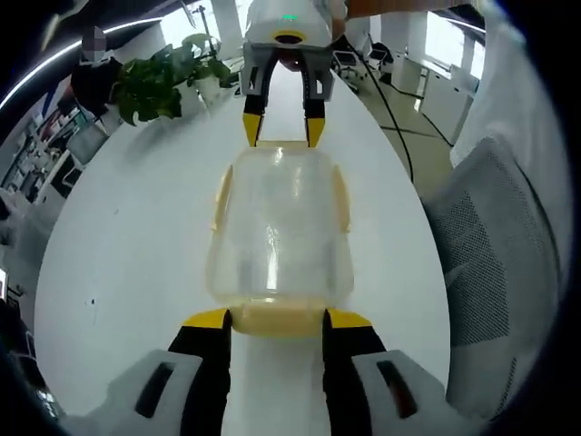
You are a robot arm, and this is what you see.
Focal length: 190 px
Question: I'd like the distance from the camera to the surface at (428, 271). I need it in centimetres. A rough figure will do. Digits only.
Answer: 20

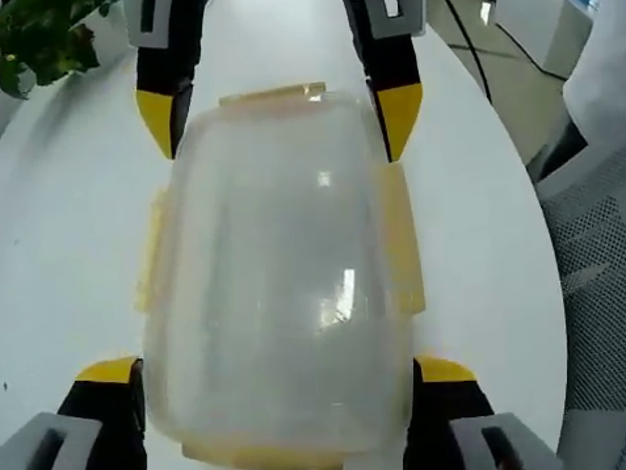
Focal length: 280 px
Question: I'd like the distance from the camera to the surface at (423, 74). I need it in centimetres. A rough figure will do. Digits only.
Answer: 24

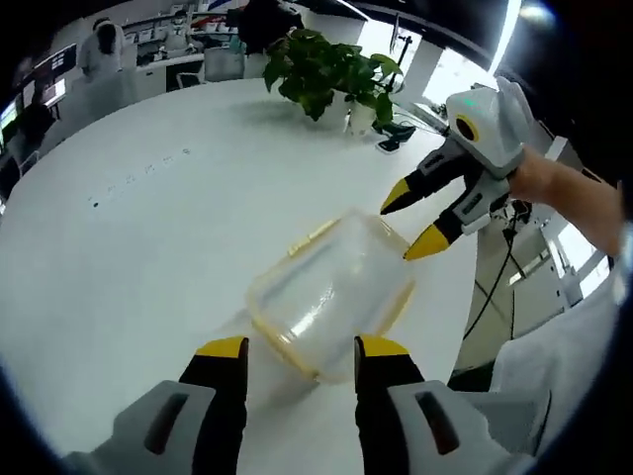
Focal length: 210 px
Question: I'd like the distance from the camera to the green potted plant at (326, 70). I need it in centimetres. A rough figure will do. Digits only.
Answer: 38

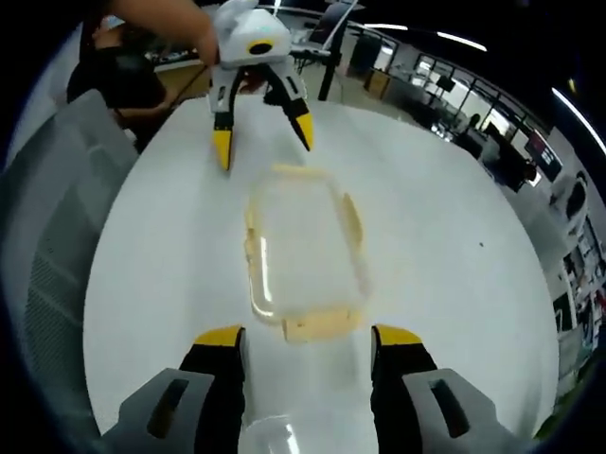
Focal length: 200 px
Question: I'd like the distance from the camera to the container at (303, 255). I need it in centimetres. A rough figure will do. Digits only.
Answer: 19

